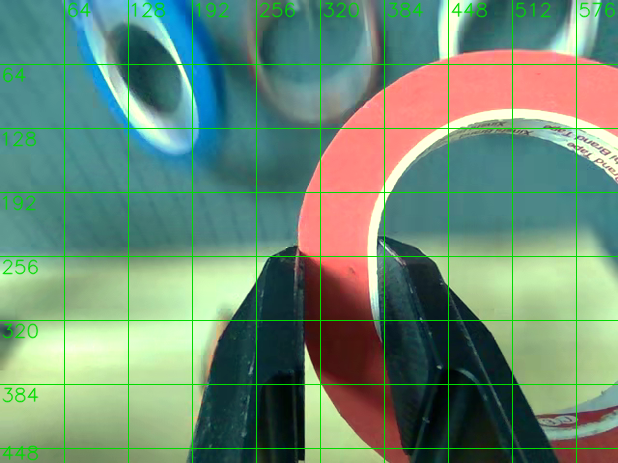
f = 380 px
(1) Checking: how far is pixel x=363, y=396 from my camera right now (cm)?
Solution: I'd say 8.4 cm.
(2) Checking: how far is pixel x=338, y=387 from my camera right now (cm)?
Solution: It's roughly 8.6 cm from the lens.
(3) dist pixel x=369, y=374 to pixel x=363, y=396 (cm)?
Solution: Roughly 0.5 cm in a straight line.
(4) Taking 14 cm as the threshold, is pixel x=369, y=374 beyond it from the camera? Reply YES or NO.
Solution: NO
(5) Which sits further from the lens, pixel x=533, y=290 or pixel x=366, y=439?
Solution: pixel x=533, y=290
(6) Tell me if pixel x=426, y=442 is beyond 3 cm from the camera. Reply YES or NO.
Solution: YES
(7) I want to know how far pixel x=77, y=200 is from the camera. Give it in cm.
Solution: 38.2 cm from the camera.
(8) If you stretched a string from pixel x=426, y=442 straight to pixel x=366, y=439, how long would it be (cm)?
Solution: It comes to 2.2 cm.
